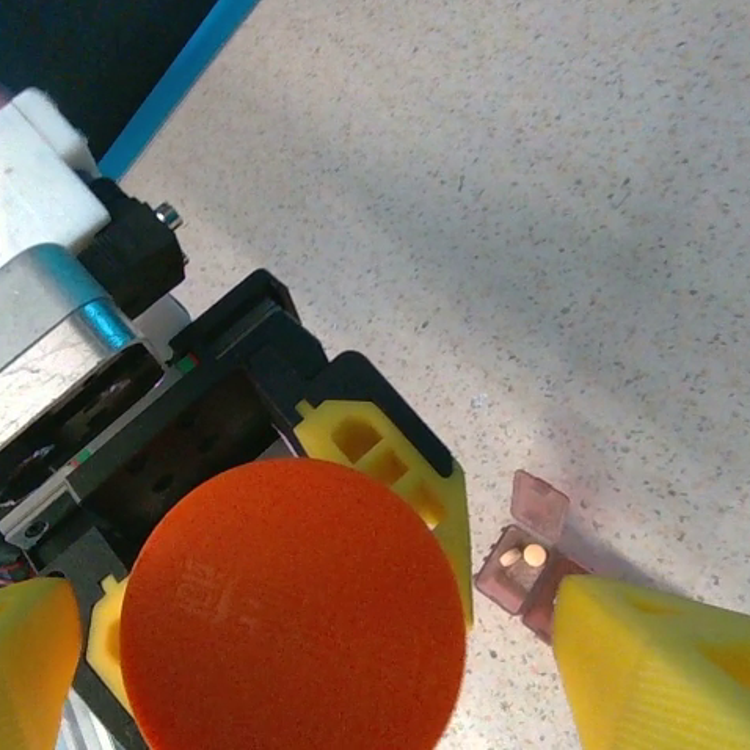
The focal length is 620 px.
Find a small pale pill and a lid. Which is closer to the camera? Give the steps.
Small pale pill: pixel (534, 554), depth ≈ 30.2 cm
Lid: pixel (294, 615), depth ≈ 8.4 cm
Comparison: 8.4 < 30.2
Closer to the camera: lid
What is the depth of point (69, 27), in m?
0.60
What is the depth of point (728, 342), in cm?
30.2
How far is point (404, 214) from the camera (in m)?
0.43
